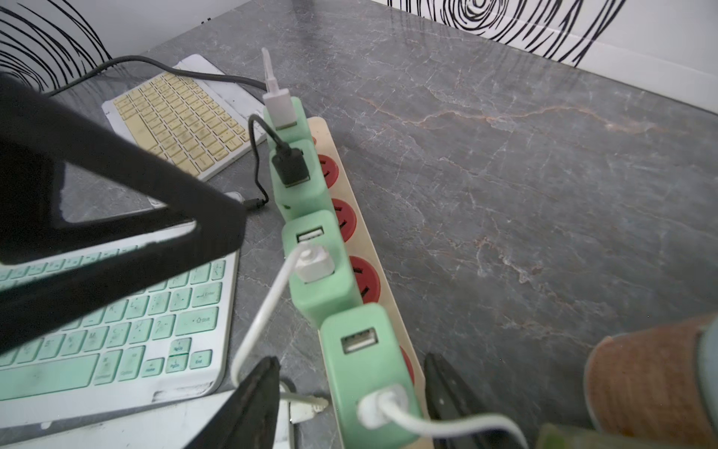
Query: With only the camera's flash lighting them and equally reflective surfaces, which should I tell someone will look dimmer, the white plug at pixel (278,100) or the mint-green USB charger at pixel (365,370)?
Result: The white plug.
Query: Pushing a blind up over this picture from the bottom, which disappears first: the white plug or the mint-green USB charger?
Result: The mint-green USB charger.
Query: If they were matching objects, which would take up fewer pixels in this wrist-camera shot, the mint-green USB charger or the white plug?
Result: The white plug.
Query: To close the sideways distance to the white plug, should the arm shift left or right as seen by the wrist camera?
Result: Left.
